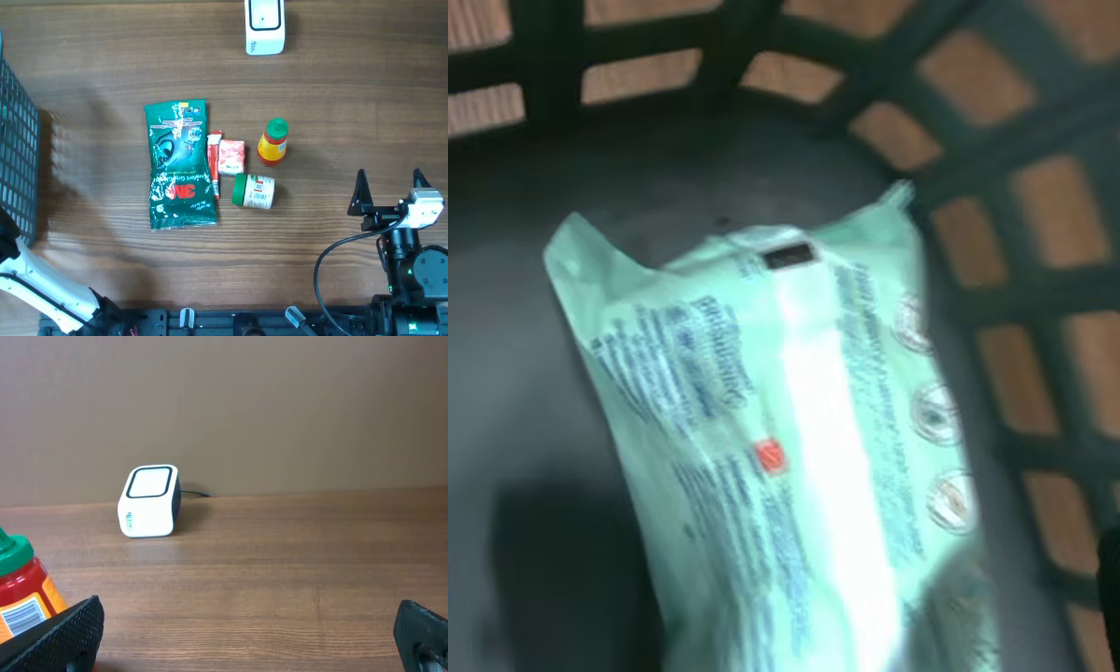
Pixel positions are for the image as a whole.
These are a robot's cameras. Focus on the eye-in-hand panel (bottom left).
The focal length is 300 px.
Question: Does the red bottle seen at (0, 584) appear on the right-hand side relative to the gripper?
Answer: no

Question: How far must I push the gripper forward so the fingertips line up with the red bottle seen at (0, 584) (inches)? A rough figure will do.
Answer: 3 inches

